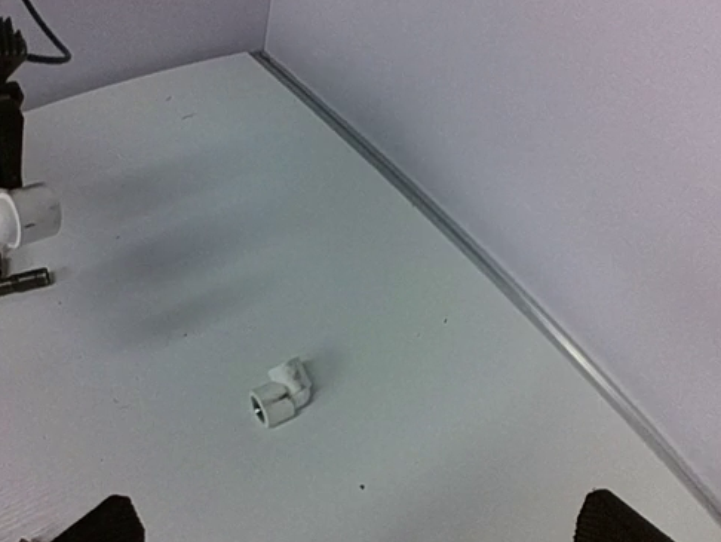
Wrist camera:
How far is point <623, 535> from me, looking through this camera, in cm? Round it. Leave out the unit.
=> 7
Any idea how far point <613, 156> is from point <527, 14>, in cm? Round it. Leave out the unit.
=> 19
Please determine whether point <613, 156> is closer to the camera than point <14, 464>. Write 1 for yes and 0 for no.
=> 0
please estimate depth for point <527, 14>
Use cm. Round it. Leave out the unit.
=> 51
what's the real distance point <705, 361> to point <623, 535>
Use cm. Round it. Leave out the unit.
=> 55
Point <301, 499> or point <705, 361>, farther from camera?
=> point <705, 361>
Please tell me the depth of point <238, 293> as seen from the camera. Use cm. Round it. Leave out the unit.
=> 55
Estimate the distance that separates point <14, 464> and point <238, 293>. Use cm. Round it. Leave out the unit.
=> 30
